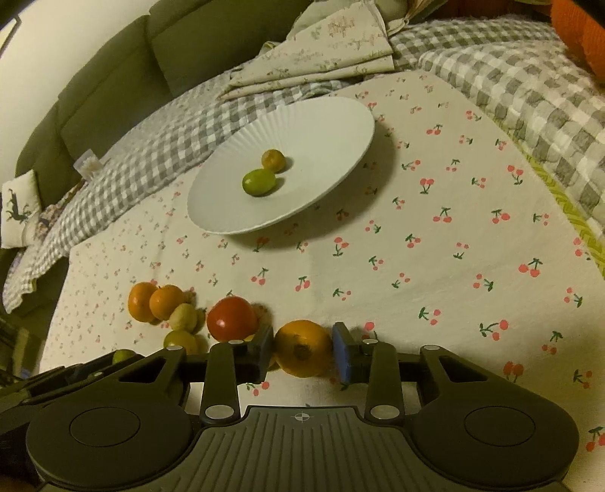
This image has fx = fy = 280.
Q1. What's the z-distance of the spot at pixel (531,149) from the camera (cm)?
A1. Somewhere near 16cm.

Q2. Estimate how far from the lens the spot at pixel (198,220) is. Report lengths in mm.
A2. About 260mm.

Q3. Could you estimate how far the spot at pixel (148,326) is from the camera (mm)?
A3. It's 264mm away.

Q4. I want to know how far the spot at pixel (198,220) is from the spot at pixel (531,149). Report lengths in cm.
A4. My estimate is 31cm.

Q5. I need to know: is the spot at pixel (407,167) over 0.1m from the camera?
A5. yes

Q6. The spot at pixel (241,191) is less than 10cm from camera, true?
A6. no

